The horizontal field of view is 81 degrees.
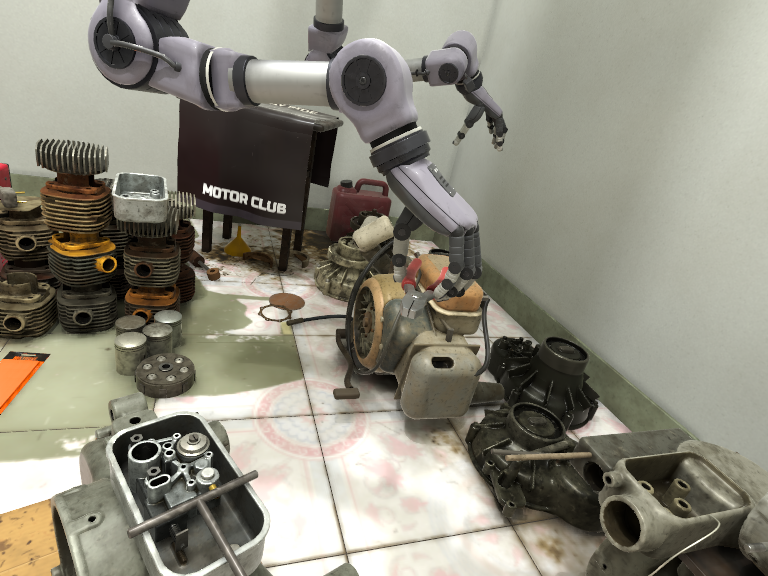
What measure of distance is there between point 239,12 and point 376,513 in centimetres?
159.6

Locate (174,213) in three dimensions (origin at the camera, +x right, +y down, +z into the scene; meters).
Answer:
(-0.483, -0.172, 1.033)

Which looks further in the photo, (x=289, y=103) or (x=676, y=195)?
(x=676, y=195)

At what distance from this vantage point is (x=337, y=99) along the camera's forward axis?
437 millimetres

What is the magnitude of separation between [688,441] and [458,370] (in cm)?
37.1

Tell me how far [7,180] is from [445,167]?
1.532 m

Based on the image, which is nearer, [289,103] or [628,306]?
[289,103]

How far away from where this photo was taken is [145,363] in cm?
91.0

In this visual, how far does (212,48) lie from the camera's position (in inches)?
20.75

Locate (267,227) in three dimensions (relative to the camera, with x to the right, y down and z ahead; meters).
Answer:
(-0.485, -0.252, 1.865)

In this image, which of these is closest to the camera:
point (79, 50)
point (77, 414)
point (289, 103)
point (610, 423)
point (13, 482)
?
point (289, 103)

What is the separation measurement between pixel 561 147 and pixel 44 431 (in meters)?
1.454

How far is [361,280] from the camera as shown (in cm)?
109.2

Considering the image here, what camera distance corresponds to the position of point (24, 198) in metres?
1.019

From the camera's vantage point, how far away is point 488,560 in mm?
712

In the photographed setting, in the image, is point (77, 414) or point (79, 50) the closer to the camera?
point (77, 414)

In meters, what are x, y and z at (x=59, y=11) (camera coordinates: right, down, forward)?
(-1.002, -0.854, 1.384)

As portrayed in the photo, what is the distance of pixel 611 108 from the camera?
121.6cm

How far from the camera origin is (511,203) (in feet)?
5.274

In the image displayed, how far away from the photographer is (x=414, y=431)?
944 millimetres

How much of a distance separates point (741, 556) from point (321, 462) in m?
0.617

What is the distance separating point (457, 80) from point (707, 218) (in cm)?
61.6

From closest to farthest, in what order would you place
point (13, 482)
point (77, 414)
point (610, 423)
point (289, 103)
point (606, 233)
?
point (289, 103) → point (13, 482) → point (77, 414) → point (610, 423) → point (606, 233)
